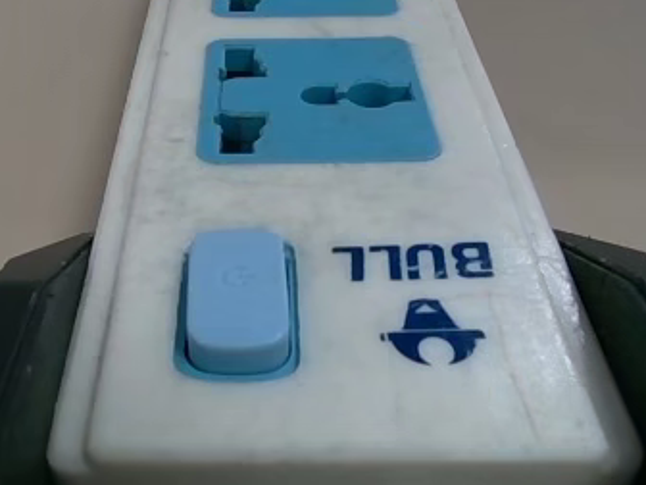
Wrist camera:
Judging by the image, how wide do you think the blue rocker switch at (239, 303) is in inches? 0.5 inches
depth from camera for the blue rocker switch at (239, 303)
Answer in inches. 3.1 inches
